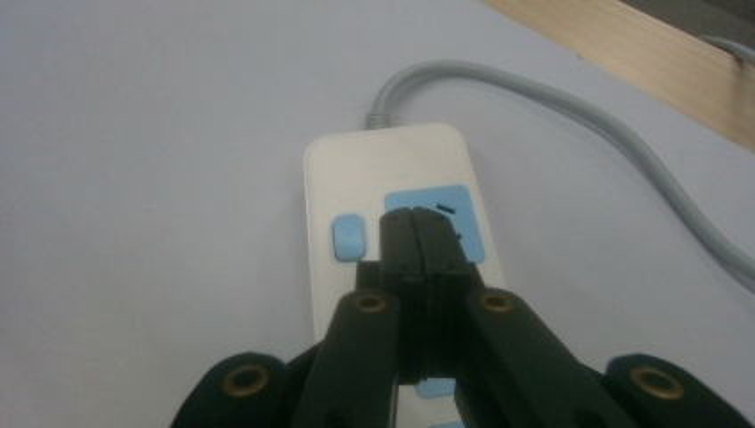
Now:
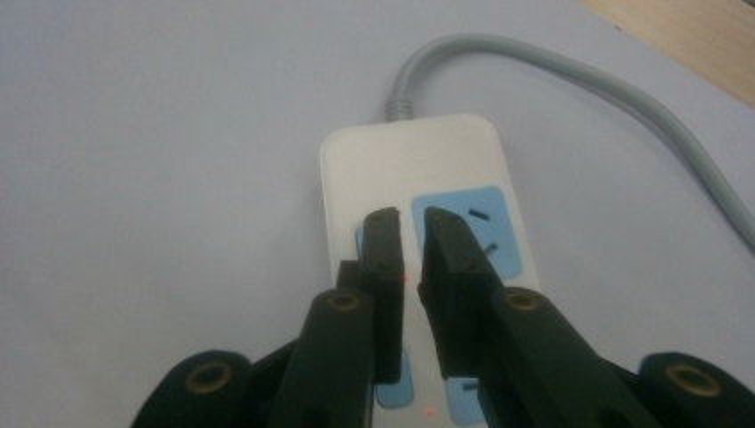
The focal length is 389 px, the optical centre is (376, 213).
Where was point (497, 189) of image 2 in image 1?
[463, 187]
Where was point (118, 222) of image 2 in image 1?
[115, 220]
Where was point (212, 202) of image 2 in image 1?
[204, 204]
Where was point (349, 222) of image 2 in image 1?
[328, 218]
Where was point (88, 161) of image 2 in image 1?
[92, 166]
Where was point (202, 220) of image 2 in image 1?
[193, 220]
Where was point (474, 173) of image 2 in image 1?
[443, 174]
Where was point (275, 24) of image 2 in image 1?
[271, 50]
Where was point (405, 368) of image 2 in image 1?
hidden
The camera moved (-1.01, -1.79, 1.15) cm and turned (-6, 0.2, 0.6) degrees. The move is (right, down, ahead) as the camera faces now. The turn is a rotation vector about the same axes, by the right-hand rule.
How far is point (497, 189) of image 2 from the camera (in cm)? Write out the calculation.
Same point in image 1: (463, 187)
Lens distortion: small
Without the rotation = (463, 187) rotated by (6, -0.2, -0.6) degrees = (462, 145)
Shift in y = 145 - 189 = -44 px
Pixels from centre = 145 - 213 = -68 px
Depth = (focal length * move down - pixels from centre * move ahead) / shift = (389 * (-1.79) - (-68) * 1.15) / (-44) = (-696.31 - (-78.2)) / (-44) = -618.11 / (-44) = 14.0 cm
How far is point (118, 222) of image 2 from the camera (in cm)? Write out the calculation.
Same point in image 1: (115, 220)
Lens distortion: small
Without the rotation = (115, 220) rotated by (6, -0.2, -0.6) degrees = (112, 182)
Shift in y = 182 - 222 = -40 px
Pixels from centre = 182 - 213 = -31 px
Depth = (focal length * move down - pixels from centre * move ahead) / shift = (389 * (-1.79) - (-31) * 1.15) / (-40) = (-696.31 - (-35.65)) / (-40) = -660.66 / (-40) = 16.5 cm
